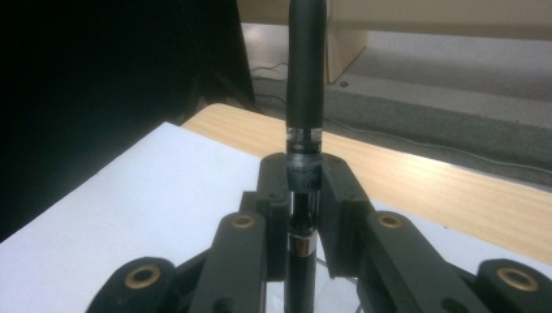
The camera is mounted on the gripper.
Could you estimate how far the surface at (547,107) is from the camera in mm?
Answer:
1307
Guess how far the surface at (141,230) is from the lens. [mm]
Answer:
297
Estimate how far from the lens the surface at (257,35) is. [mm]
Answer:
2521
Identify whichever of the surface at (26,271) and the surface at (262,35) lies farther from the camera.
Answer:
surface at (262,35)
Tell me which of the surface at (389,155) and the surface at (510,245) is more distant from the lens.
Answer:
surface at (389,155)
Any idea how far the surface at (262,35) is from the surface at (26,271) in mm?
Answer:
2519
